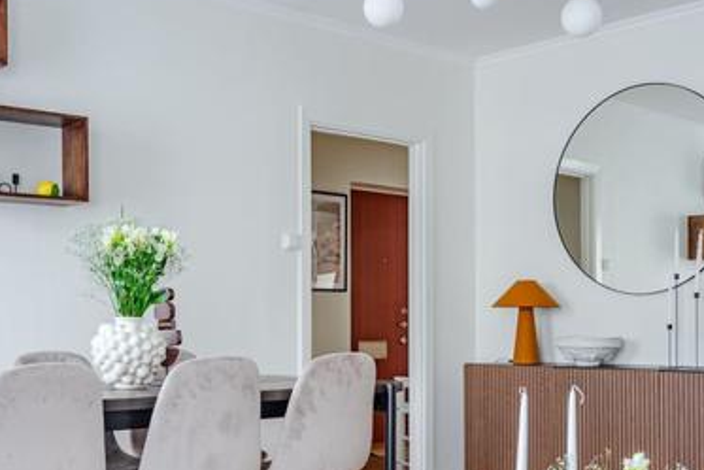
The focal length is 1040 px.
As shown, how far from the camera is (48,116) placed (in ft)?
13.9

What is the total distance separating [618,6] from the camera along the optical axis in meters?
5.35

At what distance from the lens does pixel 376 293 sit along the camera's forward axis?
840 cm

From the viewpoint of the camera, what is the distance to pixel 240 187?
16.9 feet

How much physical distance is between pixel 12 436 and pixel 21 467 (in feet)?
0.30

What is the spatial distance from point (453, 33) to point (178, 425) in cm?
347

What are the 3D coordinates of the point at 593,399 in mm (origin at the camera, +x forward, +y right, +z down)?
(5082, 1179, 803)

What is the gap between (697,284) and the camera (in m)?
5.24

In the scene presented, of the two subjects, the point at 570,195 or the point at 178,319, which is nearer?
the point at 178,319

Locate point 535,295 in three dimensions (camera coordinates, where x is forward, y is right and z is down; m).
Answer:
(5.68, 1.00, 0.33)

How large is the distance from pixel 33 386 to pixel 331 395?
1.09m

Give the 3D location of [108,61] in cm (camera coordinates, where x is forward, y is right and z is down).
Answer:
(467, -109, -78)

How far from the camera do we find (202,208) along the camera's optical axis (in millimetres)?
4966

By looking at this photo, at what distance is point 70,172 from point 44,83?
1.31ft

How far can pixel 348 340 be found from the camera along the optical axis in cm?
804

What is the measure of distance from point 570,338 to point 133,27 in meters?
2.72

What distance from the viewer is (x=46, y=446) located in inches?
104

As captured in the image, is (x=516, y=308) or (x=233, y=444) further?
(x=516, y=308)

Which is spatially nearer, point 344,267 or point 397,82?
point 397,82

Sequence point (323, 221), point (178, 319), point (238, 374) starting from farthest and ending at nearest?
point (323, 221) > point (178, 319) > point (238, 374)

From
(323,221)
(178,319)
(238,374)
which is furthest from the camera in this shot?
(323,221)

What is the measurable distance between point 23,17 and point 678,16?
322 centimetres

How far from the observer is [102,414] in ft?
9.11
